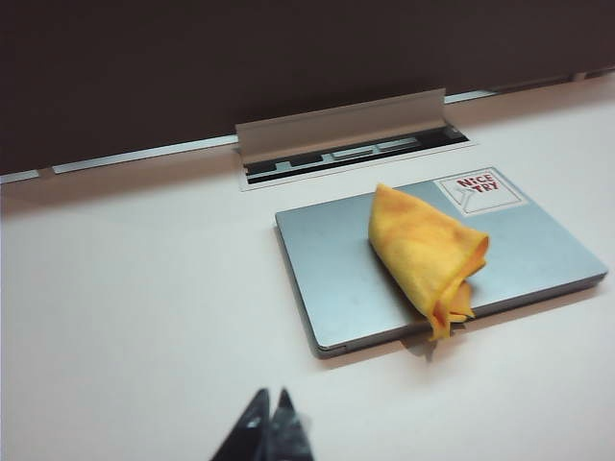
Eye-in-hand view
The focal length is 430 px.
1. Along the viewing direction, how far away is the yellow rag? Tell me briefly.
Estimated at 0.425 m.
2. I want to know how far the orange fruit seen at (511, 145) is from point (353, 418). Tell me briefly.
There isn't an orange fruit in this view.
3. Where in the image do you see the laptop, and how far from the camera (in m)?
(341, 279), 0.476 m
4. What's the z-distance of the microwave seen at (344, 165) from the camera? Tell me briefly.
The camera can't see the microwave from here.
